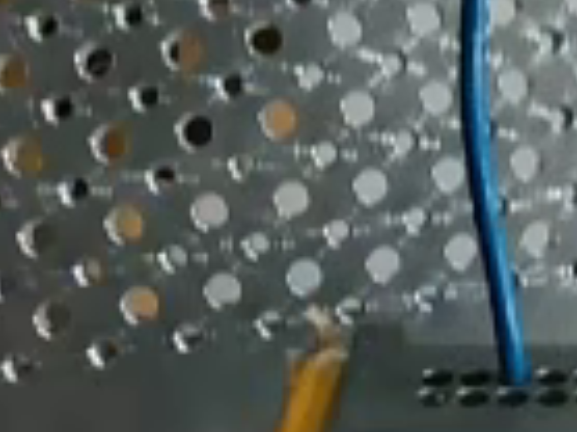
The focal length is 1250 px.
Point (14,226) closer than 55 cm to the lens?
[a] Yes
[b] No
a

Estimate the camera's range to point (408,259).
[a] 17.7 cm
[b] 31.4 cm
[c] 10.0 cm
b

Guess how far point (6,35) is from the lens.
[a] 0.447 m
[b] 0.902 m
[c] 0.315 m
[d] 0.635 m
c

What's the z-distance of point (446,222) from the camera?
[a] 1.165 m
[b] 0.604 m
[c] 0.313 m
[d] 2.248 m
c

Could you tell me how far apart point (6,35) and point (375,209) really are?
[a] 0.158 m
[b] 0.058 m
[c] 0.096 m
c

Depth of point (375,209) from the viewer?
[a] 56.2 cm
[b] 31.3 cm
b

